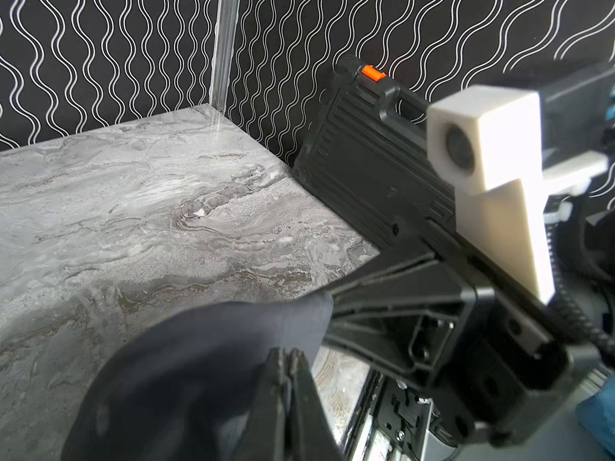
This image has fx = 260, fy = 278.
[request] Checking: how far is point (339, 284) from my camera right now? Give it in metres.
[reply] It's roughly 0.14 m from the lens.
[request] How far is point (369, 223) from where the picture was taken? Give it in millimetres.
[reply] Its depth is about 597 mm.
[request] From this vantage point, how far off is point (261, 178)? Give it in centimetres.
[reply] Its depth is about 62 cm.
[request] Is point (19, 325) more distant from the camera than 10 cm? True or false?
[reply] True.
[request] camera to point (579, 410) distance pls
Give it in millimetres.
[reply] 515 mm or so.
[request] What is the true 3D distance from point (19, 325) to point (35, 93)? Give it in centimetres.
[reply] Roughly 38 cm in a straight line.
